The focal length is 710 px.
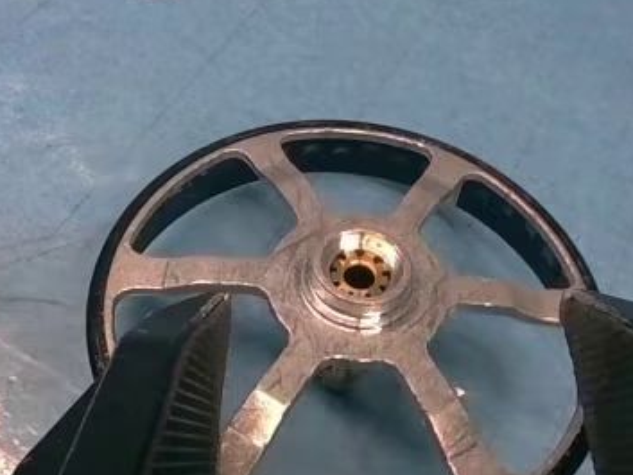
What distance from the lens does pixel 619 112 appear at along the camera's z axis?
0.629 feet

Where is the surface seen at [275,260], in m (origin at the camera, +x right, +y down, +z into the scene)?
(-0.007, 0.004, 0.121)

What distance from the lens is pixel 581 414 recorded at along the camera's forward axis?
0.108 meters

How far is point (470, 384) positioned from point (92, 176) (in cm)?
8.8

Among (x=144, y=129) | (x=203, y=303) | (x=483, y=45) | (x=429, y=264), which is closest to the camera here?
(x=203, y=303)

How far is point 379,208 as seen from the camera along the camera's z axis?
148 millimetres

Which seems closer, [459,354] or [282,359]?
[282,359]

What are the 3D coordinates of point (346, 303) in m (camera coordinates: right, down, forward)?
(0.005, 0.011, 0.116)

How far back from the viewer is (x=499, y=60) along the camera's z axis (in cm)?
19.2

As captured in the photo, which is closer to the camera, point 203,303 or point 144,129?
point 203,303

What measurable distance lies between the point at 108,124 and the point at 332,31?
64 mm

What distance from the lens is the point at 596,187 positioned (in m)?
0.176

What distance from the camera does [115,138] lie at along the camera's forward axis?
0.503ft

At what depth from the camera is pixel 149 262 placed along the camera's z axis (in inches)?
4.85

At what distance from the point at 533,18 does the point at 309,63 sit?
73 millimetres

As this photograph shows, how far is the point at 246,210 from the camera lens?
149 mm
